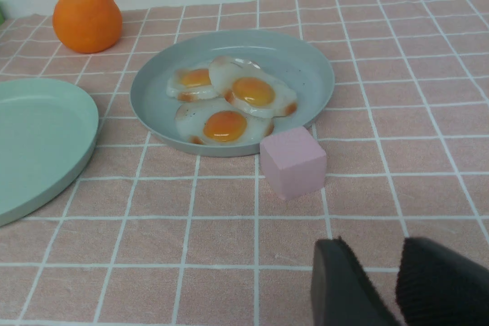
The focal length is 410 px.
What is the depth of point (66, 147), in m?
0.361
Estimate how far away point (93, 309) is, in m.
0.254
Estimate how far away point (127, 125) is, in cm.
38.1
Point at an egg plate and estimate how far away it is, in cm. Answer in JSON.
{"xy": [299, 54], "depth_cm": 41.8}
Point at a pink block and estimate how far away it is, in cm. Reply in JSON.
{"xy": [294, 160], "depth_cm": 27.6}
